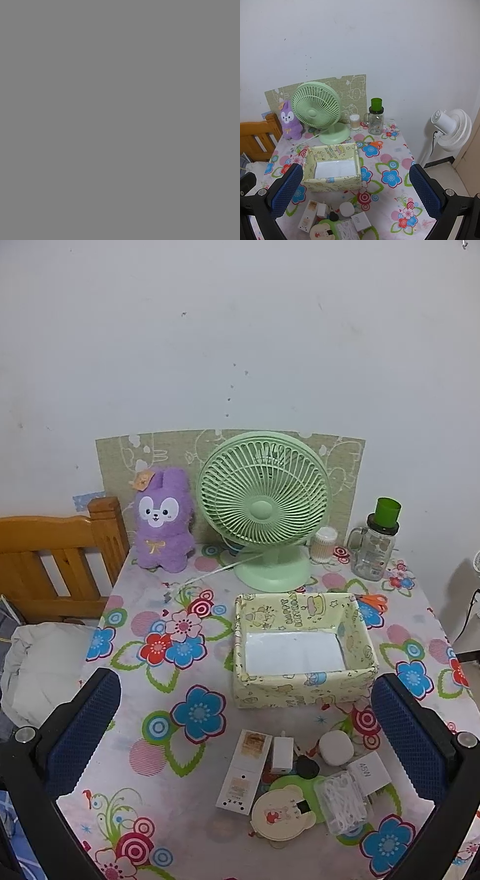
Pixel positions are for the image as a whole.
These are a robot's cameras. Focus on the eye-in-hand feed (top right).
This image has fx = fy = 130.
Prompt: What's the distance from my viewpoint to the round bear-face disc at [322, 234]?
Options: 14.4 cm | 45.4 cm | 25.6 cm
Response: 25.6 cm

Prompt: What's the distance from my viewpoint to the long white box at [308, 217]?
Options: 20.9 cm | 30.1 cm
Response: 30.1 cm

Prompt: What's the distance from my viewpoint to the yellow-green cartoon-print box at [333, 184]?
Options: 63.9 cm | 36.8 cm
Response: 36.8 cm

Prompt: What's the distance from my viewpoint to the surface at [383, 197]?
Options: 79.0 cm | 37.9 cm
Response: 37.9 cm

